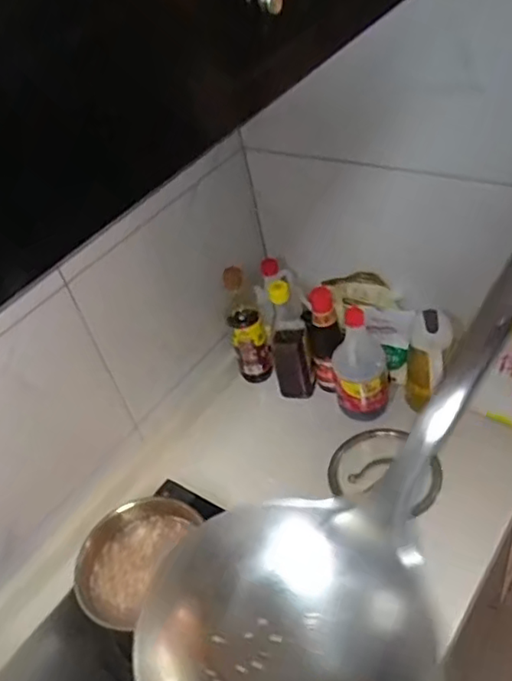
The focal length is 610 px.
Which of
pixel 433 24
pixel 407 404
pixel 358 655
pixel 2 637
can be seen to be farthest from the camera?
pixel 407 404

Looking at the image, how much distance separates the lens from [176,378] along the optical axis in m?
1.094

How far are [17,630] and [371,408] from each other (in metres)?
0.670

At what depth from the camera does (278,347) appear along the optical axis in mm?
1135

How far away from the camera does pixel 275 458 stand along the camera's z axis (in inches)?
46.72

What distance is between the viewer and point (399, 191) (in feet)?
3.785

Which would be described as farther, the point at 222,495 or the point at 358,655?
the point at 222,495

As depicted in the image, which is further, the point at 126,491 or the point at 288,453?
the point at 288,453

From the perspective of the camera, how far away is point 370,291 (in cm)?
113.4

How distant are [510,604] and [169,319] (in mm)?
1316

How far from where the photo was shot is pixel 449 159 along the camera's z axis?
41.25 inches

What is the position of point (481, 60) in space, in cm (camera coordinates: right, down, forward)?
(25.7, -32.0, 70.4)

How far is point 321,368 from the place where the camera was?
3.787ft

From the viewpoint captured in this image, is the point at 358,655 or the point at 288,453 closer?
the point at 358,655

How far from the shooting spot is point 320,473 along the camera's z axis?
1200 millimetres

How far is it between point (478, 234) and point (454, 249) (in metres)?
0.076

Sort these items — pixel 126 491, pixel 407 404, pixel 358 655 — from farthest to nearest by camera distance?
pixel 407 404, pixel 126 491, pixel 358 655

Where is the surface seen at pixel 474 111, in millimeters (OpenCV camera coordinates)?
(306, -321, 863)

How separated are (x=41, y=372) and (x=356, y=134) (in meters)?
0.633

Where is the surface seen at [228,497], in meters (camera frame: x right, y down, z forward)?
(-0.050, 0.284, 1.104)

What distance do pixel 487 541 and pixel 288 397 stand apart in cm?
46.3

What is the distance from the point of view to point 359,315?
1023mm

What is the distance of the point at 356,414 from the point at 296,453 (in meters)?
0.157
